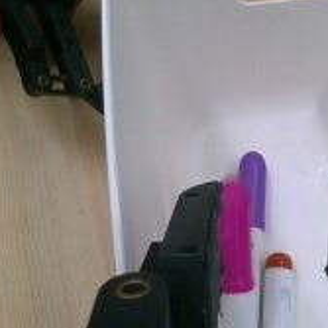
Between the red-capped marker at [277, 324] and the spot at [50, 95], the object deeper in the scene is the spot at [50, 95].
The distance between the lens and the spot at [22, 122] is 12 inches.
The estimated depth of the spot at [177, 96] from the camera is 9 inches.
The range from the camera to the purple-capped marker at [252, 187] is 9 inches.
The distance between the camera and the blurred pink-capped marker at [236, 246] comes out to 8 inches.
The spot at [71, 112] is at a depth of 12 inches.
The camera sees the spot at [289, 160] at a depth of 10 inches.
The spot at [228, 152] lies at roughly 10 inches from the camera.
